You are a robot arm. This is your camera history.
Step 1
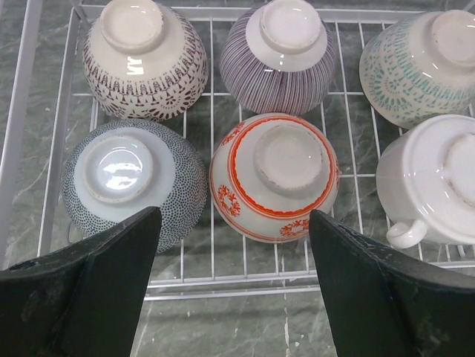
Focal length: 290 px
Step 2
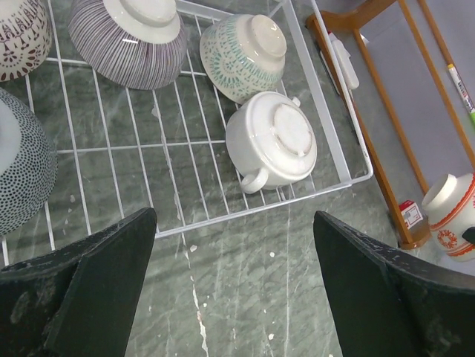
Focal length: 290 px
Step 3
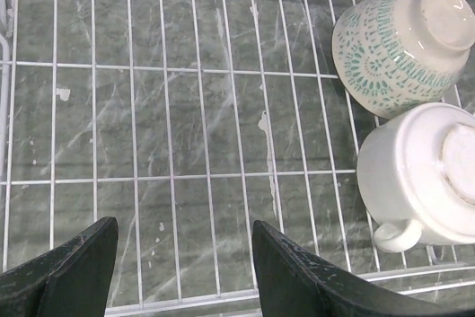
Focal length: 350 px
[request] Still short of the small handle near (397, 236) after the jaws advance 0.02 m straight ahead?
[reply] Yes
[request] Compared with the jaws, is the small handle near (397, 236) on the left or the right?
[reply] Right
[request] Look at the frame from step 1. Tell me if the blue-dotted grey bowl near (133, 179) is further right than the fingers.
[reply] No
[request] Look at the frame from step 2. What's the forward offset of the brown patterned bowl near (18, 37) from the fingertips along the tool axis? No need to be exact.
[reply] 0.13 m
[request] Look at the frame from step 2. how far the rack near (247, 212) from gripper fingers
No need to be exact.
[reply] 0.17 m
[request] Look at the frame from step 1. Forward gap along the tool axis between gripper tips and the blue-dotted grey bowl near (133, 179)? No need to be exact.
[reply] 0.04 m
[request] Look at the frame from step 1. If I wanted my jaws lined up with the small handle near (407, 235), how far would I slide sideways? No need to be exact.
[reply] Right: 0.13 m
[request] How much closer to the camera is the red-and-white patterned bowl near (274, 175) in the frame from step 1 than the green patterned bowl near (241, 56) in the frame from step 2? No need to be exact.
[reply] 0.12 m
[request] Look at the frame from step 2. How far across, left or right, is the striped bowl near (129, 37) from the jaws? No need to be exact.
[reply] Left: 0.09 m
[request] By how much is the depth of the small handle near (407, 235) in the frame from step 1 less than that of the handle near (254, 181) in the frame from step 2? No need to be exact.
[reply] 0.07 m
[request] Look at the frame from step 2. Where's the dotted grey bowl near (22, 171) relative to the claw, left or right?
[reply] Left
